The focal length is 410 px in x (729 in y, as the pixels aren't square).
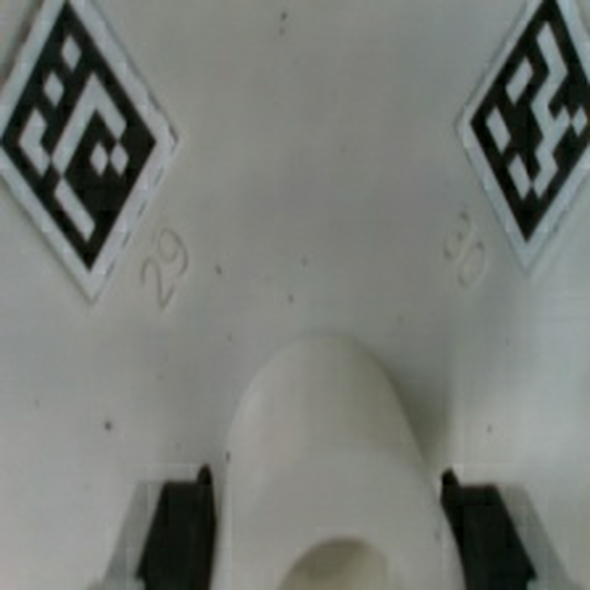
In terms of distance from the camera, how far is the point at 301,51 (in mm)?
73

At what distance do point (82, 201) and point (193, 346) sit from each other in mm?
24

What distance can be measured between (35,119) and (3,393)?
0.098 feet

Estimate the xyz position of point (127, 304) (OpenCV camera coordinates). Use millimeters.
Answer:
(-32, 1, 77)

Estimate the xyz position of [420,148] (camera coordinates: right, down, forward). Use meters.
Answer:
(0.023, -0.015, 0.078)

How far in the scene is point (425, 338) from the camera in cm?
8.3

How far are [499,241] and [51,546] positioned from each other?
10.0 cm

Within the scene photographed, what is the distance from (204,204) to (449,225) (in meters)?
0.05

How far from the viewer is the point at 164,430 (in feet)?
0.27

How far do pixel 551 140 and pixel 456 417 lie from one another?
0.04m

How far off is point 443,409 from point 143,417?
2.38 inches

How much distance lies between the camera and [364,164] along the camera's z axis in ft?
0.25

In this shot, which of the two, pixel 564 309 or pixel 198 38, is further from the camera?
pixel 564 309

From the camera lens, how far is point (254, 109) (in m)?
0.07

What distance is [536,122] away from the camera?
0.09m

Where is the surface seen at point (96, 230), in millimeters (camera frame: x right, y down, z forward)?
(-36, -6, 74)

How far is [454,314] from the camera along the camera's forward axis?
0.09 m

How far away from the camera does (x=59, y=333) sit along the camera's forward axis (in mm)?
77

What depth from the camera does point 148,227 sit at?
0.07m
